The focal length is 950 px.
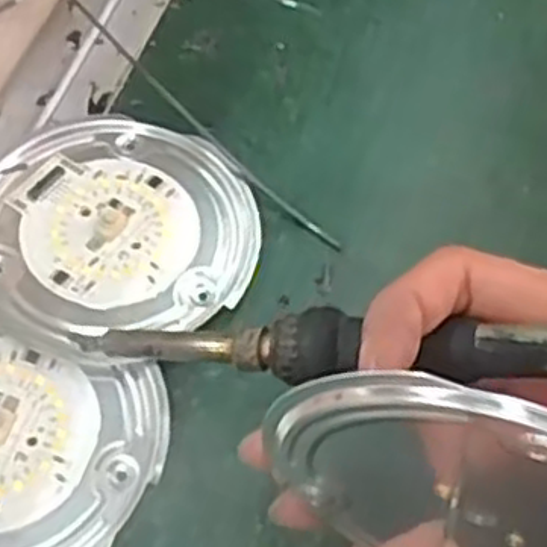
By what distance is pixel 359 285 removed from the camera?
0.346m

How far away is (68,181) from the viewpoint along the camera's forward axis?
35.4cm

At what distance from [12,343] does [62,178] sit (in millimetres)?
70

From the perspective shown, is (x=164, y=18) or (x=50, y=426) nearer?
(x=50, y=426)

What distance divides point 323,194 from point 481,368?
135 mm

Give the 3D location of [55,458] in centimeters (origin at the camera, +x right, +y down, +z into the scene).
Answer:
(-6.9, 5.9, 30.3)

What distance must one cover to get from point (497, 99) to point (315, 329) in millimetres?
180

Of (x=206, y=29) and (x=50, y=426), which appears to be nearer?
(x=50, y=426)

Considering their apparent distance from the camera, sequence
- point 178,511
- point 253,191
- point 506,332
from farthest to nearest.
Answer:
point 253,191, point 178,511, point 506,332

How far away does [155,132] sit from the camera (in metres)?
0.371

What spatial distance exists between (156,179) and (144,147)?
0.059 feet

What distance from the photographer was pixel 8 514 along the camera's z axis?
29.4cm

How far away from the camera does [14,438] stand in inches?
12.03

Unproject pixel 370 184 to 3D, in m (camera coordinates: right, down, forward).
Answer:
(0.038, -0.035, 0.366)

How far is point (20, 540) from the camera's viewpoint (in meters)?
0.291

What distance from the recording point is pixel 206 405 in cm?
31.9

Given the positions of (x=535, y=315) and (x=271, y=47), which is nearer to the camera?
(x=535, y=315)

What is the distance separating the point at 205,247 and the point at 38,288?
6.1cm

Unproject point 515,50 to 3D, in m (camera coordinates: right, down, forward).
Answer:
(0.104, -0.096, 0.405)

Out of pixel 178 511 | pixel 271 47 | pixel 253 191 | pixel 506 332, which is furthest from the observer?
pixel 271 47

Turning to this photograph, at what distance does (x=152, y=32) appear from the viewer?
1.323 ft

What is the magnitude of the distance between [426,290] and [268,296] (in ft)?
0.355

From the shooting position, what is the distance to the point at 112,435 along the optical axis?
30.9 centimetres
